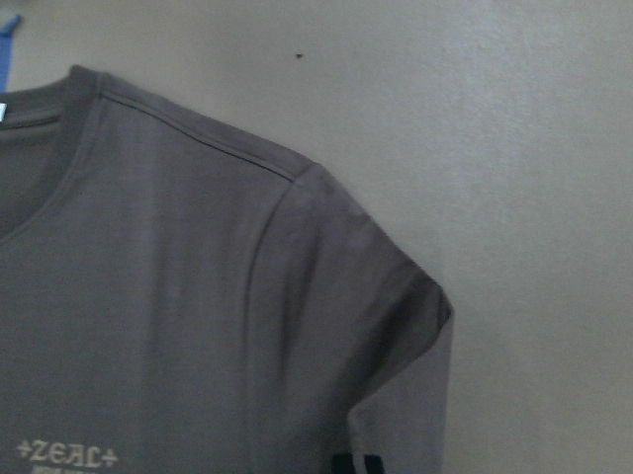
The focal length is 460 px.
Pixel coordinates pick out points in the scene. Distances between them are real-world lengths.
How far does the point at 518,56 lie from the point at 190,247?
195mm

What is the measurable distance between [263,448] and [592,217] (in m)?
0.188

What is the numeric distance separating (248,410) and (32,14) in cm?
27.2

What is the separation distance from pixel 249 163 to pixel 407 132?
0.084 m

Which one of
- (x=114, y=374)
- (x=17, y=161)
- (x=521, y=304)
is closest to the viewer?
(x=521, y=304)

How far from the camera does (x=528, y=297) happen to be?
0.210 metres

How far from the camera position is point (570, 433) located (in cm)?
19.7

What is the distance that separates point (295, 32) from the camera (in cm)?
25.4

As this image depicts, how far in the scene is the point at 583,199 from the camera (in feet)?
0.704

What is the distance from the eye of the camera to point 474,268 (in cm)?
21.6

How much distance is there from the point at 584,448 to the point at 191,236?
207 mm

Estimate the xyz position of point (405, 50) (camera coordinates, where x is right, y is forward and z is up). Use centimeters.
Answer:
(4.6, 24.2, 9.8)

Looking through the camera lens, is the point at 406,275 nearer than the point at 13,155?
Yes

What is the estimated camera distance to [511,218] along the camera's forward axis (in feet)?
0.715

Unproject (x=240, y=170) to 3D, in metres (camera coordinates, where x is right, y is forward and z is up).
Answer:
(-0.041, 0.243, 0.035)

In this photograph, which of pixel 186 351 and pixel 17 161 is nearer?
pixel 186 351

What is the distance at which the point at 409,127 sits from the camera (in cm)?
23.4

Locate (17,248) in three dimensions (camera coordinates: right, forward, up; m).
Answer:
(-0.168, 0.255, -0.007)

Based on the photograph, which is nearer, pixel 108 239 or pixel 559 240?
pixel 559 240

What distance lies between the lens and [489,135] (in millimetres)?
227

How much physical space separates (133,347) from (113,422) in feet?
0.121

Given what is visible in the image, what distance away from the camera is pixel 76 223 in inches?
9.91

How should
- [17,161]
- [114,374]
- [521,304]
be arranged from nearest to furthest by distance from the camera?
[521,304], [114,374], [17,161]
